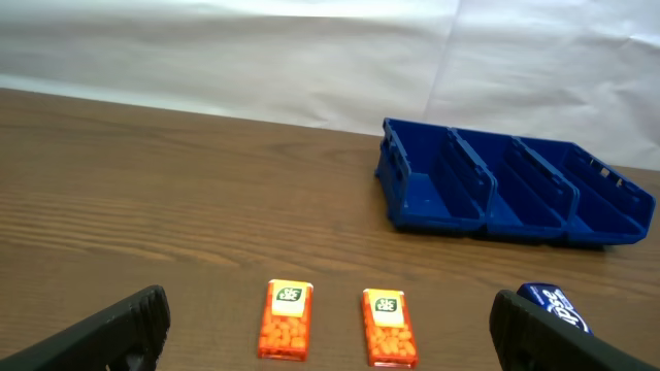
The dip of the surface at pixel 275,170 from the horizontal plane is 0 degrees.
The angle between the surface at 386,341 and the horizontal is 6 degrees.
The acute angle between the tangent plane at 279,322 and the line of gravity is 83 degrees.
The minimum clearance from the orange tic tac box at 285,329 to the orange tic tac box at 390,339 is 4.2cm.
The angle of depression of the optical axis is 33 degrees.
